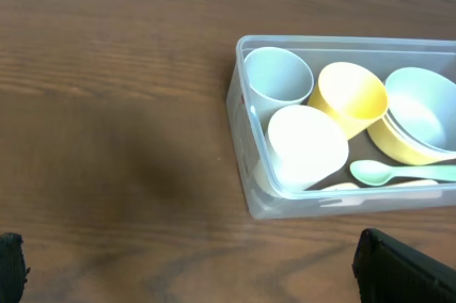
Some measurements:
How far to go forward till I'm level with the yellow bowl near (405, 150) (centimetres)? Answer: I'd say 26.8 centimetres.
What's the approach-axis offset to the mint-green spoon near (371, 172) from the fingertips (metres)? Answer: Something like 0.267 metres.
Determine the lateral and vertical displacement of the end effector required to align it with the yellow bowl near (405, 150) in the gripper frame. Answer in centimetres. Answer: The alignment correction needed for the yellow bowl near (405, 150) in gripper coordinates is 25.2 centimetres to the right and 12.4 centimetres down.
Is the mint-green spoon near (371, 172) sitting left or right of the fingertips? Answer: I'd say right.
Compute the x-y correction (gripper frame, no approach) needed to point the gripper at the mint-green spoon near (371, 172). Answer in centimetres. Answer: Shift 21.9 centimetres to the right and 15.2 centimetres down.
